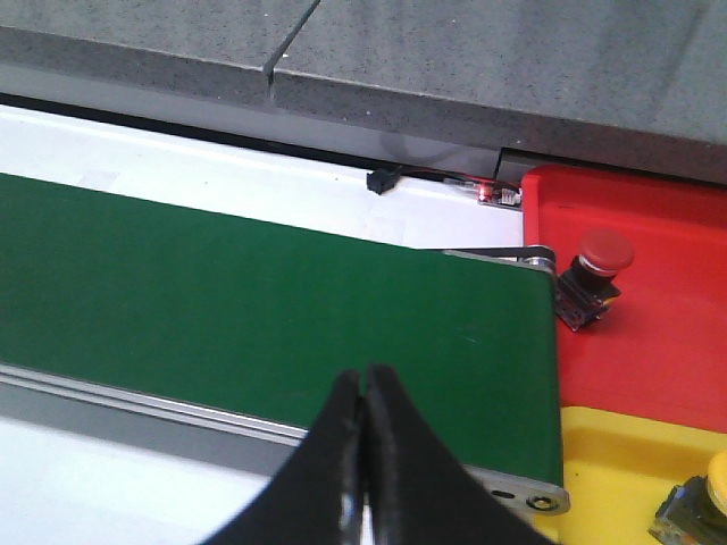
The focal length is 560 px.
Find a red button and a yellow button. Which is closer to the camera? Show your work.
Red button: pixel (600, 262), depth: about 38.7 cm
Yellow button: pixel (713, 489), depth: about 28.3 cm
Compare the depths: 28.3 < 38.7
Answer: yellow button
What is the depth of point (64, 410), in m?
0.361
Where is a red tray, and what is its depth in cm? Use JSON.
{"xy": [649, 353], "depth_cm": 42.6}
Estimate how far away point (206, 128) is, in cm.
58.5
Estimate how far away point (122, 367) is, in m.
0.315
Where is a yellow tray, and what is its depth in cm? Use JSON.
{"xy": [618, 476], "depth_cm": 35.8}
